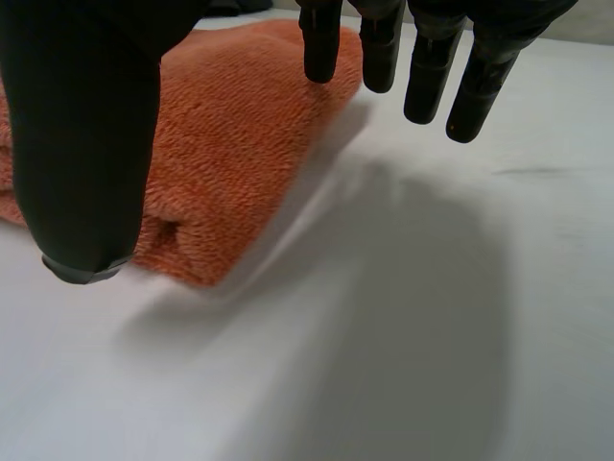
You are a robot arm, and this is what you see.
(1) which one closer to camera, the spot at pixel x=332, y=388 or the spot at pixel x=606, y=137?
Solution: spot at pixel x=332, y=388
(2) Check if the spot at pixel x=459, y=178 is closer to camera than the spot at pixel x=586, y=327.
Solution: no
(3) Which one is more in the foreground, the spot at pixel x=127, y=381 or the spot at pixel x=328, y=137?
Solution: spot at pixel x=127, y=381
